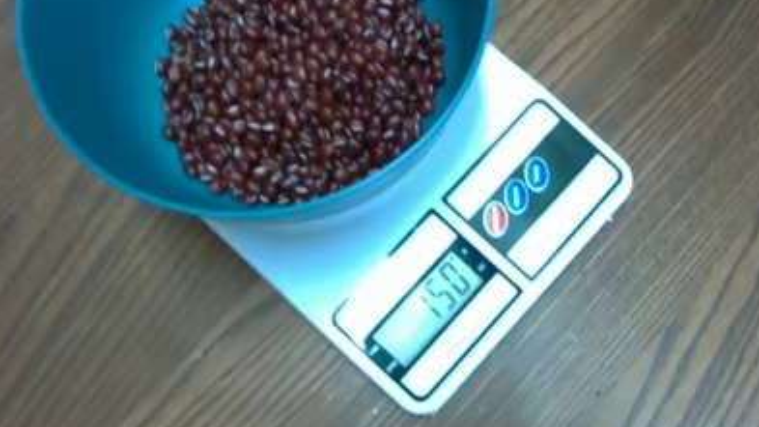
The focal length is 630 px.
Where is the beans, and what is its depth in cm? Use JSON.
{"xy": [304, 60], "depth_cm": 25.9}
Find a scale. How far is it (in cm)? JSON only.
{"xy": [555, 215], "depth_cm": 28.8}
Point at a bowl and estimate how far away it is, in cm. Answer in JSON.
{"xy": [72, 60], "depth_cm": 23.3}
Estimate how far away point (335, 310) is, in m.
0.28
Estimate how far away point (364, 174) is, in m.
0.26
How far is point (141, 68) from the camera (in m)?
0.27
